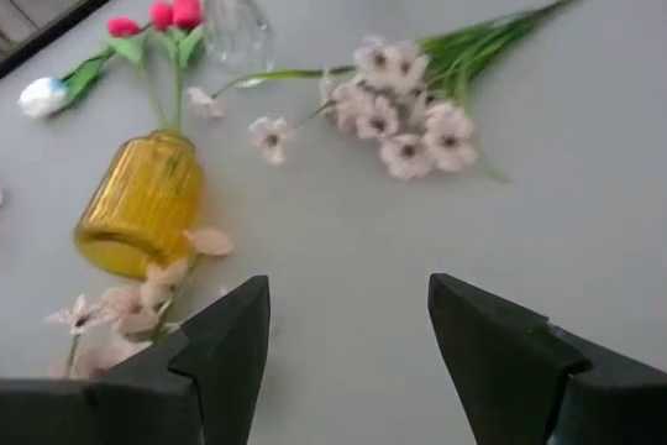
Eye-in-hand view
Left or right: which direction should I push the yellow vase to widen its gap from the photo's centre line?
Left.

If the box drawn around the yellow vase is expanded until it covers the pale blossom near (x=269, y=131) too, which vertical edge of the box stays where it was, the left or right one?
Left.

